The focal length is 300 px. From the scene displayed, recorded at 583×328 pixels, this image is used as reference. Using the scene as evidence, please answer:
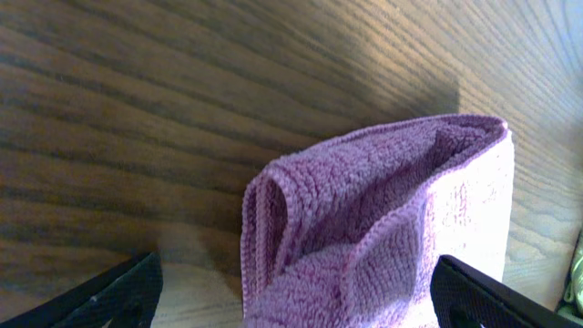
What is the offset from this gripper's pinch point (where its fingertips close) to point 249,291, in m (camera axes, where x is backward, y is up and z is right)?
(-0.013, -0.013, -0.016)

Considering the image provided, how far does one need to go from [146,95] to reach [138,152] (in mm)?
18

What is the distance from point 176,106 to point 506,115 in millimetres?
243

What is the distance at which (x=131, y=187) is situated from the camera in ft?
0.30

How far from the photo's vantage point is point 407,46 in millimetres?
151

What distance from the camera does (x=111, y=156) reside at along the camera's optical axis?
86 millimetres

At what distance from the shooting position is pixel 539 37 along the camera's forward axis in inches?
9.37

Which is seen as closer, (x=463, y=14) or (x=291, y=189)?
(x=291, y=189)

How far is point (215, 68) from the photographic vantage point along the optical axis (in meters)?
0.10

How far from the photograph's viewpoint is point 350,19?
5.00 inches

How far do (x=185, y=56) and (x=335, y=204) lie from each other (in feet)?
0.22

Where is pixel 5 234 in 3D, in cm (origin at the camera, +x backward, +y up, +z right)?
(-7.6, -1.8, -7.5)

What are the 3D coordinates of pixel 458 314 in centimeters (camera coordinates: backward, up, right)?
(-8.2, -4.2, 4.6)

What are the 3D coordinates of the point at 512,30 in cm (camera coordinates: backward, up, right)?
(-21.0, 9.6, 15.7)

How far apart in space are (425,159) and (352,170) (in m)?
0.05

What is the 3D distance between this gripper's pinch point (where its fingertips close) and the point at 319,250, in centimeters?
1.2

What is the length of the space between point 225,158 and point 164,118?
0.02 meters

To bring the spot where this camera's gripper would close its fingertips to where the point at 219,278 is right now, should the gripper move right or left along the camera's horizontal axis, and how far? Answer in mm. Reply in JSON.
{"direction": "left", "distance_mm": 28}

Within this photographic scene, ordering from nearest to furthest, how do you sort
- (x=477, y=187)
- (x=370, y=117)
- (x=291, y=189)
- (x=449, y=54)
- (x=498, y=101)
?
(x=291, y=189)
(x=477, y=187)
(x=370, y=117)
(x=449, y=54)
(x=498, y=101)

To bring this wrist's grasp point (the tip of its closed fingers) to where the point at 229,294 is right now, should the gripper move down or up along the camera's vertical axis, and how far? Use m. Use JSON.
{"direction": "down", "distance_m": 0.018}

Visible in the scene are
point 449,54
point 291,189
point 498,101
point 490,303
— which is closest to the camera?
point 490,303

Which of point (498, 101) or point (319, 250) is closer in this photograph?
point (319, 250)

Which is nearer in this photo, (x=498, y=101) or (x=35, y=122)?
(x=35, y=122)

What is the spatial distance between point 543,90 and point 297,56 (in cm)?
26.4

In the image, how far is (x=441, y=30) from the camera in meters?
0.16

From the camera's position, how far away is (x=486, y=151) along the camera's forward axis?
0.405 ft

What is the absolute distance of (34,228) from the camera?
79mm
